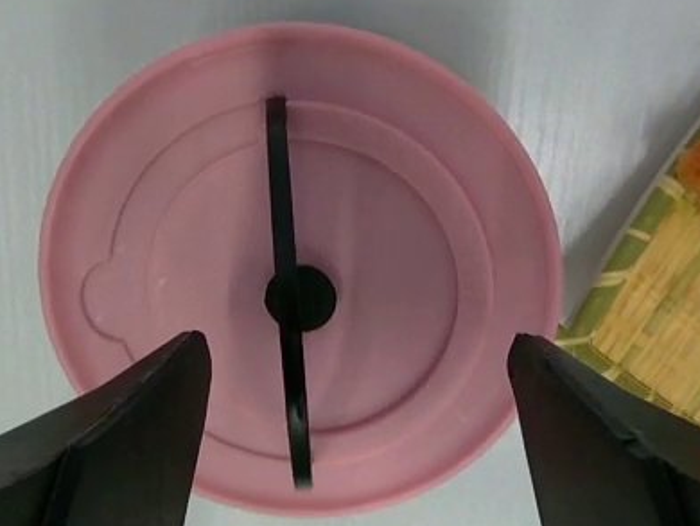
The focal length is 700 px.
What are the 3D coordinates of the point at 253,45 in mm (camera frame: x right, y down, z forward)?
(-20, -46, 149)

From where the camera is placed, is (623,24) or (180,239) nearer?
(180,239)

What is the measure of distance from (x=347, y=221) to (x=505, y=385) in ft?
0.181

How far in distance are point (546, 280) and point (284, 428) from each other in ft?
0.244

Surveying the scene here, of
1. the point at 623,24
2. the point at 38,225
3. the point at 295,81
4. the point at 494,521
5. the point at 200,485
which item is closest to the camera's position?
the point at 295,81

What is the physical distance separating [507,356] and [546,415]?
0.042 m

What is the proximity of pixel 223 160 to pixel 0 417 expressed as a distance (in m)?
0.168

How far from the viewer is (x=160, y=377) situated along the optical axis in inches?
4.62

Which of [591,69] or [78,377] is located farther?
[591,69]

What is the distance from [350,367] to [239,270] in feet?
0.119

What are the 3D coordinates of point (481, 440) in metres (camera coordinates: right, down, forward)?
(0.033, 0.044, 0.173)

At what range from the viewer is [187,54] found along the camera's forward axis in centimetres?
14.9

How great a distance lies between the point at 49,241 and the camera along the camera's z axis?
0.530 ft

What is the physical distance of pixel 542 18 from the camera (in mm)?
208

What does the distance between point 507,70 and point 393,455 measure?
0.394 feet

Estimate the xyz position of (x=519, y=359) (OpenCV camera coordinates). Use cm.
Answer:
(3.6, 2.1, 14.9)

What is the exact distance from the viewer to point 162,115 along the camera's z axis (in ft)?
0.515

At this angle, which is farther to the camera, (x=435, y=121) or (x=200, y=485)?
(x=200, y=485)

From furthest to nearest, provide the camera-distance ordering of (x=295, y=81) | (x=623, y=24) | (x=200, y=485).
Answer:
(x=623, y=24) > (x=200, y=485) > (x=295, y=81)

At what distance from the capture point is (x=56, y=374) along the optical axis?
0.846ft

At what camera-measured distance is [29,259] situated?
24.4cm

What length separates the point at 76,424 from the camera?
0.096 meters

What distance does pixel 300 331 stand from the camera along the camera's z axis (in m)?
0.162
